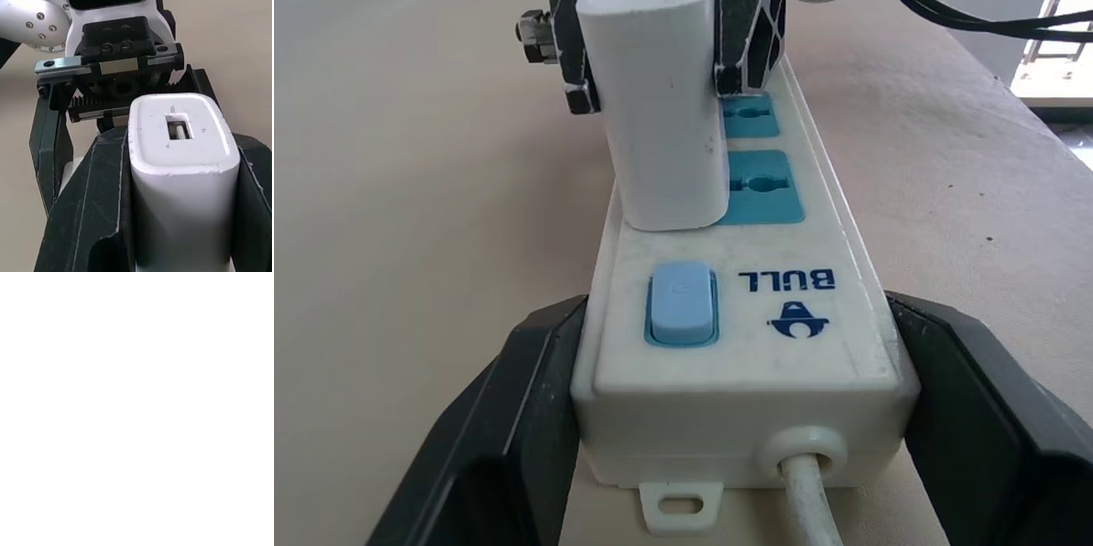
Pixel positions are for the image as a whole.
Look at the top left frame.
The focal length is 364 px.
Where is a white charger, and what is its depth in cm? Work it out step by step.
Position in the image: (180, 160)
Endpoints: (136, 202), (234, 202)
Size in pixels = 234 - 136 = 98 px
Actual size ≈ 2.0 cm
Distance = focal length * actual size / size in pixels = 364 * 2.0 / 98 = 7.4 cm
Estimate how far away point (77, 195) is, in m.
0.07
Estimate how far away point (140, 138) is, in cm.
7.8
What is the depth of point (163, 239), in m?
0.07
